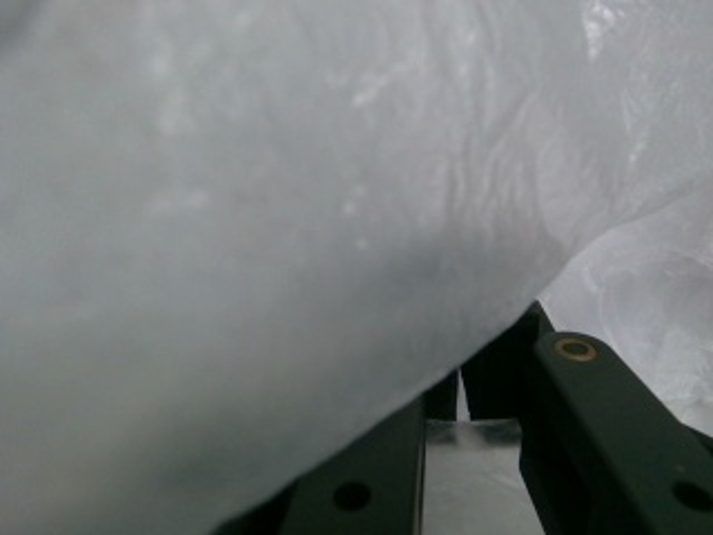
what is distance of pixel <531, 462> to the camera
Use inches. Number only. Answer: 2.8
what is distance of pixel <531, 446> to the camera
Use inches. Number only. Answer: 2.8
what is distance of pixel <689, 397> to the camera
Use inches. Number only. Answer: 4.7
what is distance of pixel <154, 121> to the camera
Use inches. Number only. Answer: 5.5
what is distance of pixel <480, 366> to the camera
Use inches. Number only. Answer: 2.9
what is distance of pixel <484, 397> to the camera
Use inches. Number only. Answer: 3.0
